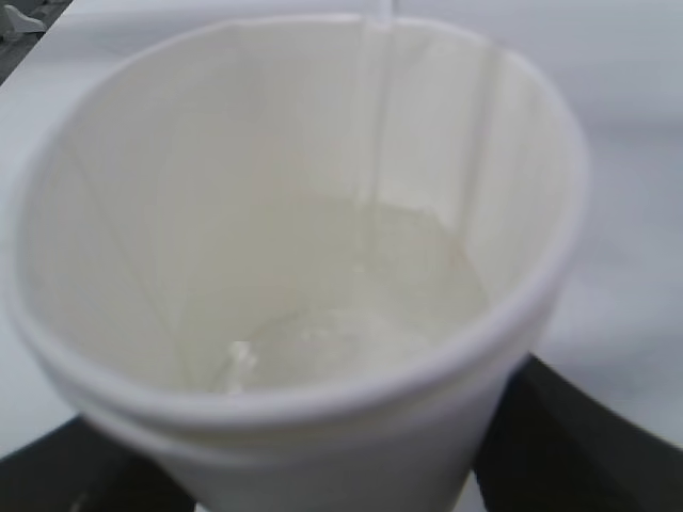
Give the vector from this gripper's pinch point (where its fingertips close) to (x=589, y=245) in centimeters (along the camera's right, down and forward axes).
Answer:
(10.3, -2.2, 9.7)

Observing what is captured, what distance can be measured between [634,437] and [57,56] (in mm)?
464

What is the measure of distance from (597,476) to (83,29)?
513 mm

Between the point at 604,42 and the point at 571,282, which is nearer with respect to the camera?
the point at 571,282

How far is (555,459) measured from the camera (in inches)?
2.70

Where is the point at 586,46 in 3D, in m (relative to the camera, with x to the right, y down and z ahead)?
(0.167, -0.131, 0.363)

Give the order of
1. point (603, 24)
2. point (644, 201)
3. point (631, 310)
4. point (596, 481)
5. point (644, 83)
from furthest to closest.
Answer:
point (603, 24) > point (644, 83) > point (644, 201) > point (631, 310) > point (596, 481)

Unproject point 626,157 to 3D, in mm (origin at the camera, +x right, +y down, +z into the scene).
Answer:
(141, -40, 262)

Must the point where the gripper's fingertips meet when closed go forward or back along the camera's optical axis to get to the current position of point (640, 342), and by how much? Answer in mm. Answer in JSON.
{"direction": "forward", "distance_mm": 60}

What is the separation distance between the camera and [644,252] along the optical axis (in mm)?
213

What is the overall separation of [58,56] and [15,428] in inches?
13.22

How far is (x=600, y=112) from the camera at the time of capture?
0.296m

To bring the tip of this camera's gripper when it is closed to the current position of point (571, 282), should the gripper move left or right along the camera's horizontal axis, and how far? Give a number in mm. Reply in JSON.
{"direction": "right", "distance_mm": 89}

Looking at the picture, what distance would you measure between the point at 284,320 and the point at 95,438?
84mm

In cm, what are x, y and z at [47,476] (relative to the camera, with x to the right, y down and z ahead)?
(-3.6, 2.9, 6.4)

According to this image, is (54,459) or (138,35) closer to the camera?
(54,459)

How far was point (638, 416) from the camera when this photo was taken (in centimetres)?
16.1

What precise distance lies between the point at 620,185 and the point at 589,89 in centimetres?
9.7

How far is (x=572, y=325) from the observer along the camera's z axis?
0.619 ft

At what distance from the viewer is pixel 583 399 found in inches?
3.24

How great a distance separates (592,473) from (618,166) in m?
0.230

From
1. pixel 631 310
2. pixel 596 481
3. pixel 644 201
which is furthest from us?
pixel 644 201

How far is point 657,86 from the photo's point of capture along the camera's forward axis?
313 mm

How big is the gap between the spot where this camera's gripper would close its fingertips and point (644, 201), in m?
0.183

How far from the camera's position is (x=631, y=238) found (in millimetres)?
219

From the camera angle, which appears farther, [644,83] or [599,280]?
[644,83]

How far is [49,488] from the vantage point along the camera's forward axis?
0.061 meters
